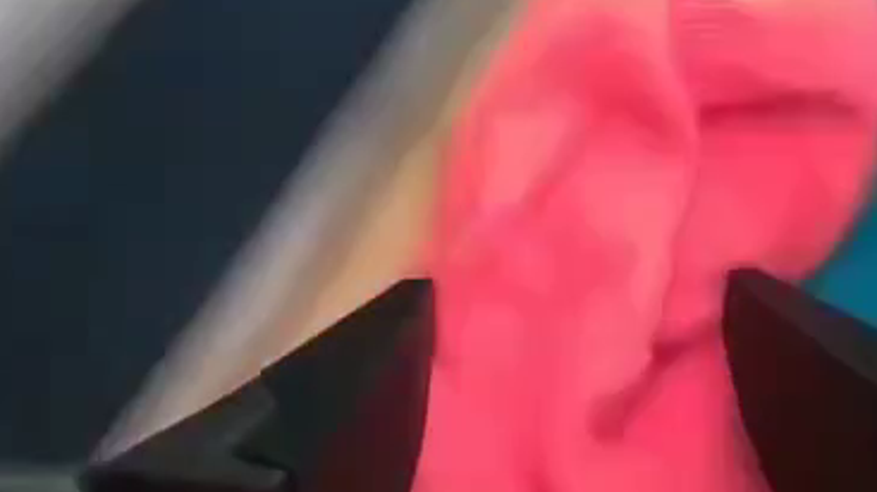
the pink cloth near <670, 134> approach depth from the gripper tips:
1.1 cm
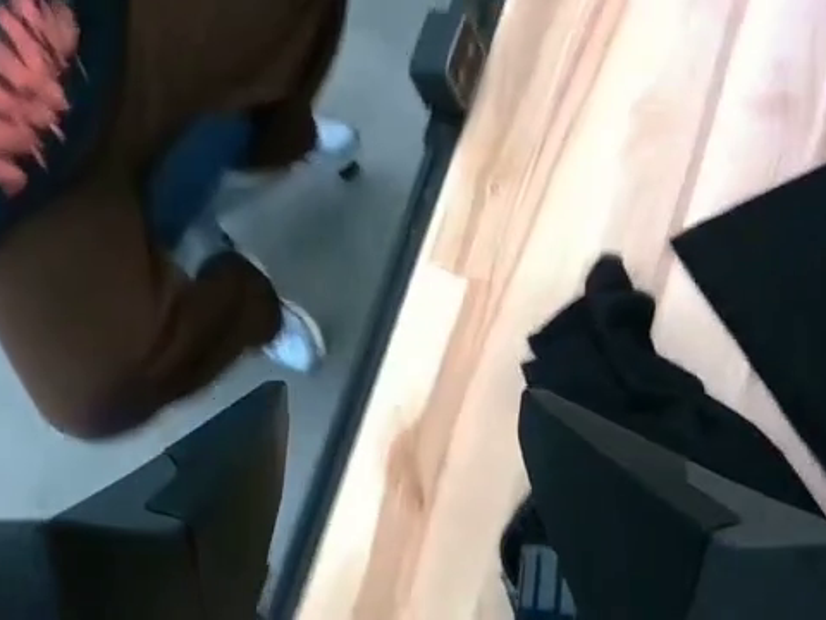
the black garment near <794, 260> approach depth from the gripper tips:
16.3 cm
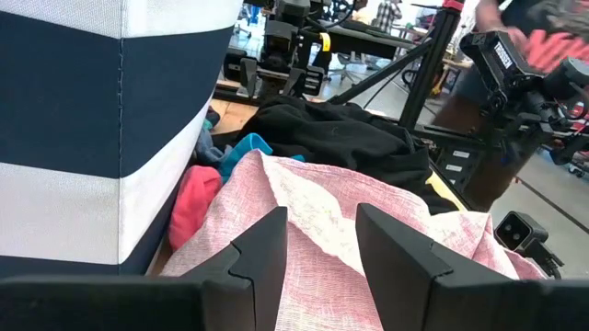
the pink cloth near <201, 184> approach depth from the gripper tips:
18.7 cm
